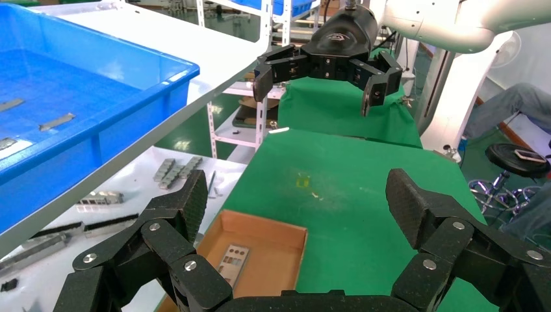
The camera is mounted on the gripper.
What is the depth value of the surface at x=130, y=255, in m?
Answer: 0.100 metres
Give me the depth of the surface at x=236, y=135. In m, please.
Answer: 1.858 metres
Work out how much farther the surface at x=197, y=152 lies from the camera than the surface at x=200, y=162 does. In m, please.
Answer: 1.105 metres
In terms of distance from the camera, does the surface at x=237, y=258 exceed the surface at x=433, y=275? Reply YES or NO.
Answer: YES
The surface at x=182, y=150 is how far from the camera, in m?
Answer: 2.093 metres
